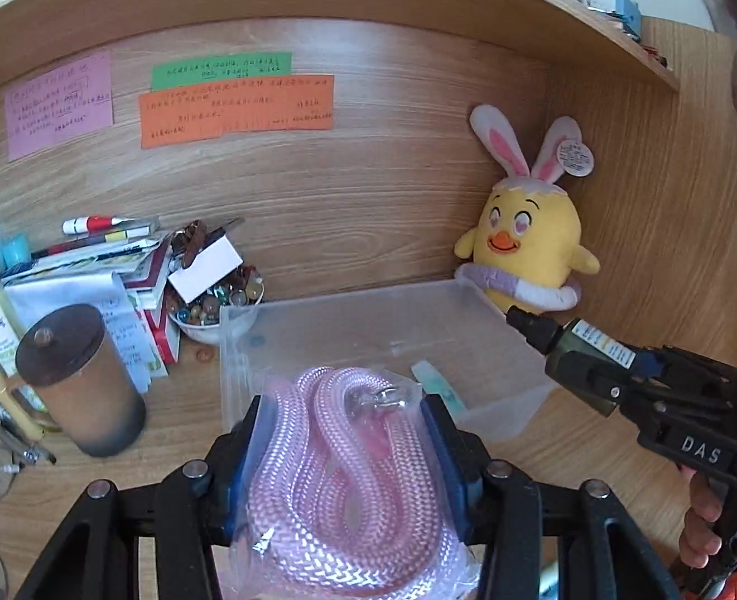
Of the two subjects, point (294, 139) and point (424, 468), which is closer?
point (424, 468)

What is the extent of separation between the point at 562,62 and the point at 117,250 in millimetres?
578

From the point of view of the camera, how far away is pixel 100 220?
0.277 m

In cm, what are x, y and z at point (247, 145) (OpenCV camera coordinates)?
(-12.6, -16.7, 32.4)

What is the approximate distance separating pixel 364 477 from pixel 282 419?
0.108 feet

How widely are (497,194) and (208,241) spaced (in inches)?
13.58

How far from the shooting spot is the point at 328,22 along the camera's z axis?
272mm

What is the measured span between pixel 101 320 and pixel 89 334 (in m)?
0.020

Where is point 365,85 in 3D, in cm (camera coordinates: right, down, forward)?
(0.0, -23.9, 33.0)

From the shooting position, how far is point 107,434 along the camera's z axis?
0.207 meters

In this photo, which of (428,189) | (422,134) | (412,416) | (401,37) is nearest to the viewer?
(412,416)

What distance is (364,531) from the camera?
3.09 inches

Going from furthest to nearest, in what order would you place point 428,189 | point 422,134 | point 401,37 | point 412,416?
point 428,189 → point 422,134 → point 401,37 → point 412,416

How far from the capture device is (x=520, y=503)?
0.201 ft

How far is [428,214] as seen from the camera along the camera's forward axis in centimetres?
45.6

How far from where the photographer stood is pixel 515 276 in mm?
366

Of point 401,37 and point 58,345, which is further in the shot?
point 401,37

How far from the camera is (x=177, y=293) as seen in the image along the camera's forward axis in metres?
0.316

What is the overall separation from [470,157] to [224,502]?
1.536ft

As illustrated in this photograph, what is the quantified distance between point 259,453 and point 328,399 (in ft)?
0.108

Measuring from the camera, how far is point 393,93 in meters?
0.345

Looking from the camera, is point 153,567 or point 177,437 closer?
point 153,567

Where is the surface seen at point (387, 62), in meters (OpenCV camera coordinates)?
(0.025, -0.268, 0.321)
